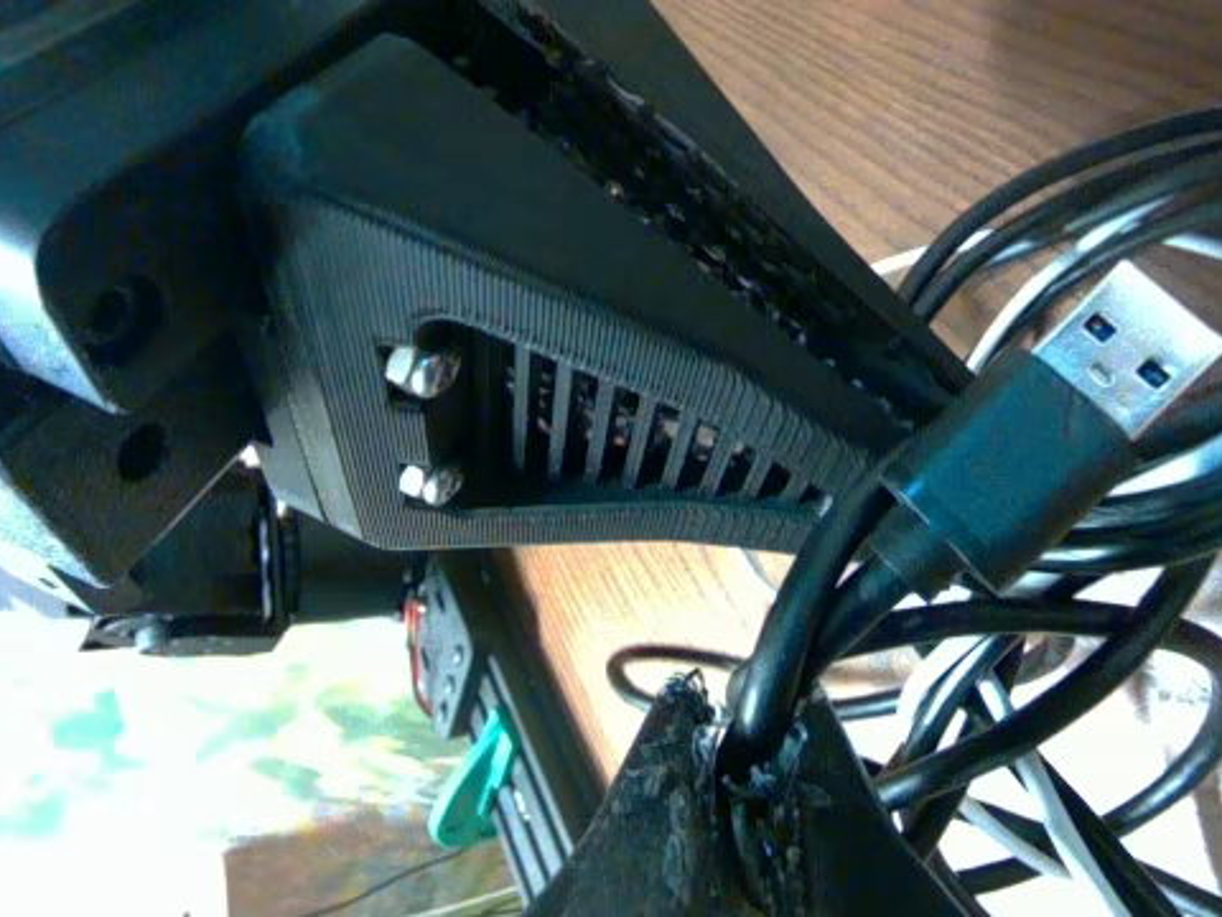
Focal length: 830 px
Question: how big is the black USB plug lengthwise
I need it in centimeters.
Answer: 4.0 cm

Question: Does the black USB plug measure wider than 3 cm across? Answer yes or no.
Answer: no

